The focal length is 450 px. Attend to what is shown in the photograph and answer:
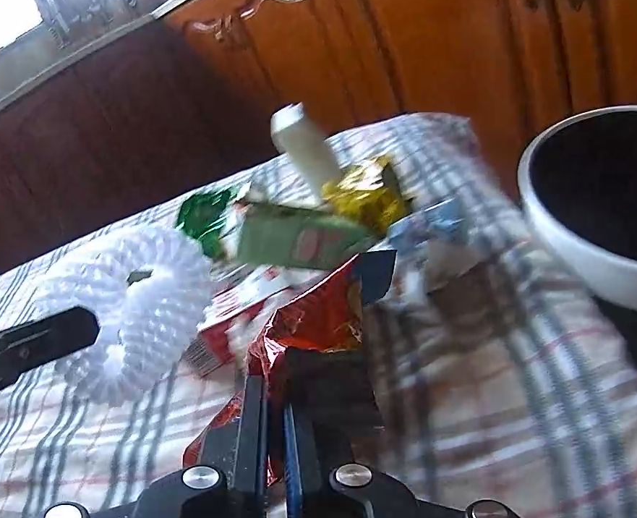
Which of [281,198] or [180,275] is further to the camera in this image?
[281,198]

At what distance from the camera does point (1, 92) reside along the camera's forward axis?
142.3 centimetres

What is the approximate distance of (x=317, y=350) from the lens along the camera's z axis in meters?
0.123

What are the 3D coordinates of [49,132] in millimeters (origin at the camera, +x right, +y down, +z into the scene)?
(-903, -443, 1280)

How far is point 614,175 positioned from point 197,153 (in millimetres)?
1527

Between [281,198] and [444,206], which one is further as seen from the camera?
[281,198]

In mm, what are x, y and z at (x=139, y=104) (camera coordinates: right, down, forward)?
(-629, -563, 1448)

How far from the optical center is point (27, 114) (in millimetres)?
1218

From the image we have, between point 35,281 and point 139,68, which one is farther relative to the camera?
point 139,68

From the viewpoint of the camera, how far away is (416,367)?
0.216m

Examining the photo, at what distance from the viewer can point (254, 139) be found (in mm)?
1457

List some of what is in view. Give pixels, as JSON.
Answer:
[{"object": "foam net", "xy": [144, 313]}]

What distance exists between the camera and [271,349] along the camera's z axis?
119 mm

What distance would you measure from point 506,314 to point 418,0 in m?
0.684

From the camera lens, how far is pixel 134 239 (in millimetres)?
178

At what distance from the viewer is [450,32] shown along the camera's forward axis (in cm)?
69.9

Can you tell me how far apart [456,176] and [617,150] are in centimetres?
15.7

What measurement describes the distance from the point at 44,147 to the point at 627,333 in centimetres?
160.0
